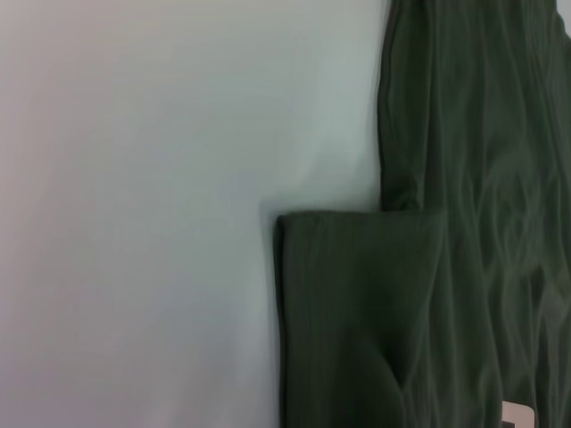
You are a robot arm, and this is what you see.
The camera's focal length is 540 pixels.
[request] is the sleeve at (335,294) behind the point at (268,299) depth-wise
[reply] Yep
[request] From this vantage point, how far off is the point at (65,327)? Give it in mm.
[reply] Roughly 120 mm
[request] Depth reading at the point at (128,127)? Give it in mm.
[reply] Roughly 138 mm
[request] Checking: how far is the point at (472,44) from my camera right now? Give it in mm.
[reply] Roughly 354 mm
[request] Tell me the distance from the viewpoint to the point at (542,131). Give it in mm.
[reply] Roughly 488 mm
[request] How far into the scene is the point at (266,127), counting from the camera? Give it in mm.
[reply] Roughly 182 mm
[request] How far apart, point to point, are the point at (542,131) and the sleeve at (335,294)? Give it in mm.
[reply] Roughly 370 mm
